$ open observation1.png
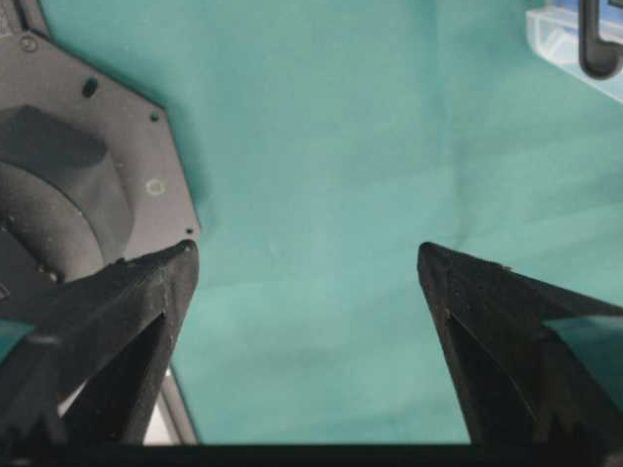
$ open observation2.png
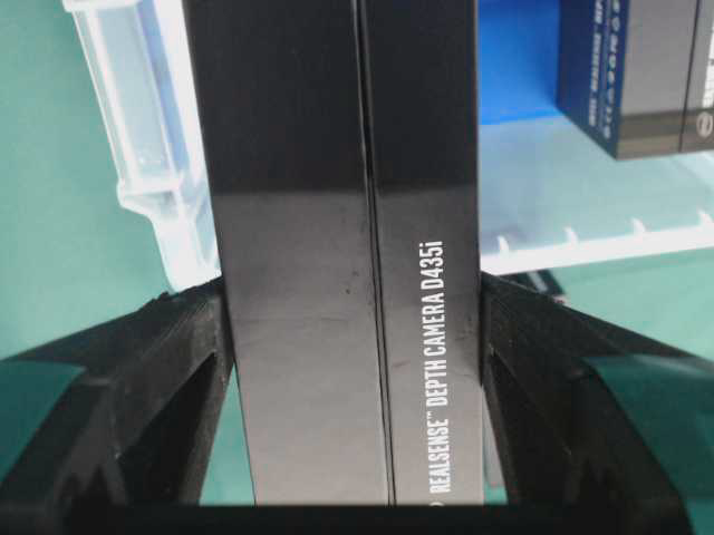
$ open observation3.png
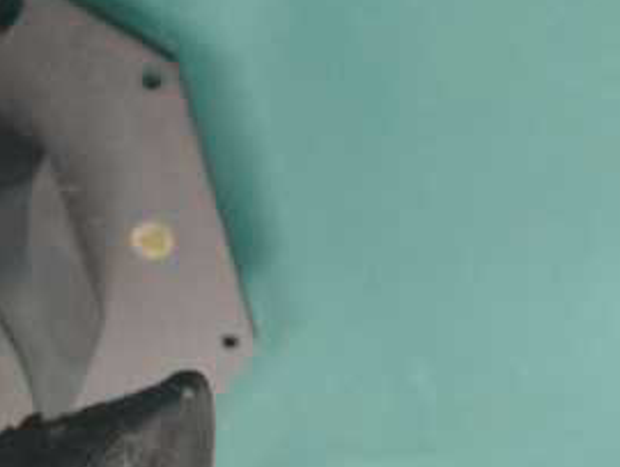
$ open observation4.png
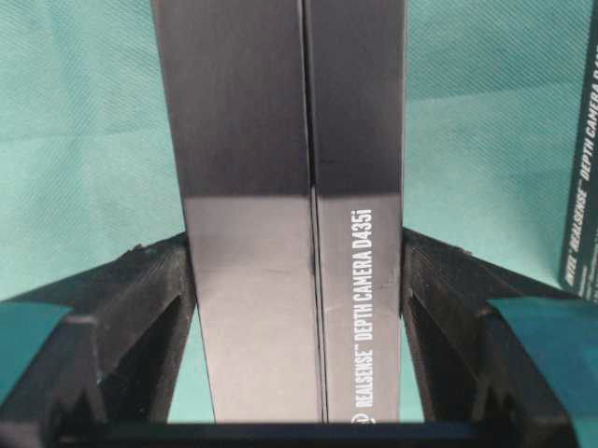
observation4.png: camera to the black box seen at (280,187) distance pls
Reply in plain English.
Close to 13.0 cm.
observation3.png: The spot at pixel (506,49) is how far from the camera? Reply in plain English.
Close to 40.8 cm.
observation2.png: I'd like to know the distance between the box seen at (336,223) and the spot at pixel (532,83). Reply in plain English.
Best guess: 31.8 cm.
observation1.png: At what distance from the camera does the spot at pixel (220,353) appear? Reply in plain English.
The camera is 49.1 cm from the spot at pixel (220,353).
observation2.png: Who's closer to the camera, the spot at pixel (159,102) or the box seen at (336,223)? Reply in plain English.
Pretty sure it's the box seen at (336,223).
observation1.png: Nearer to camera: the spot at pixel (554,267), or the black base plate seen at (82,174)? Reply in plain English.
The black base plate seen at (82,174), I think.
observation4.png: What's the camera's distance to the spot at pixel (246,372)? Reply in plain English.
That's 14.8 cm.
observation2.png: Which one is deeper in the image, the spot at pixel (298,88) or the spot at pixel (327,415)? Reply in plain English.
The spot at pixel (327,415), by depth.
